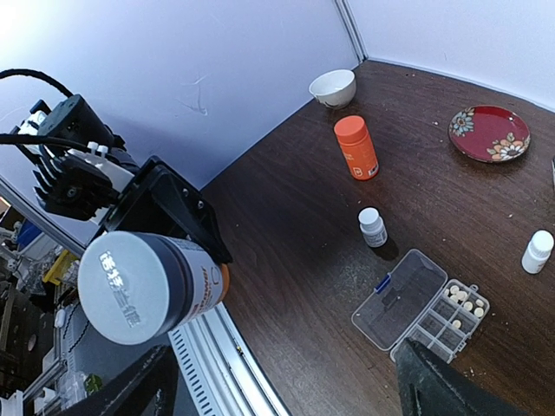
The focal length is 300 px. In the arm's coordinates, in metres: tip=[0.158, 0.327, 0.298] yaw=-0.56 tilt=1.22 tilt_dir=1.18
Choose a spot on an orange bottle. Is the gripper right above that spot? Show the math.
Orange bottle: pixel (351, 130)
Going straight down, the gripper lands at: (387, 404)
Offset right in the picture ≈ 0.042 m (measured in the arm's xy plane; from this camera angle, the point appears left of the landing spot)
Offset up in the picture ≈ 0.368 m
Picture right, in the arm's axes = (cos(yaw), sin(yaw)) = (cos(-0.56), sin(-0.56)) = (0.847, -0.531)
Picture up, in the arm's axes = (-sin(yaw), cos(yaw)) = (0.531, 0.847)
Move = offset right × picture right + offset up × picture up = 0.042 × (0.847, -0.531) + 0.368 × (0.531, 0.847) = (0.231, 0.289) m
Goal = tip + move = (0.158, 0.327) + (0.231, 0.289) = (0.389, 0.616) m
Distance to move = √(0.231² + 0.289²) = 0.370 m
Lined up (within 0.02 m)? 0.370 ≥ 0.02, so no
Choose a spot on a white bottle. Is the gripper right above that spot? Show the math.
White bottle: pixel (373, 227)
Going straight down, the gripper lands at: (387, 404)
Offset right in the picture ≈ 0.028 m (measured in the arm's xy plane; from this camera angle, the point appears left of the landing spot)
Offset up in the picture ≈ 0.223 m
Picture right, in the arm's axes = (cos(yaw), sin(yaw)) = (cos(-0.56), sin(-0.56)) = (0.847, -0.531)
Picture up, in the arm's axes = (-sin(yaw), cos(yaw)) = (0.531, 0.847)
Move = offset right × picture right + offset up × picture up = 0.028 × (0.847, -0.531) + 0.223 × (0.531, 0.847) = (0.142, 0.174) m
Goal = tip + move = (0.158, 0.327) + (0.142, 0.174) = (0.300, 0.501) m
Distance to move = √(0.142² + 0.174²) = 0.225 m
Lined up (within 0.02 m)? 0.225 ≥ 0.02, so no
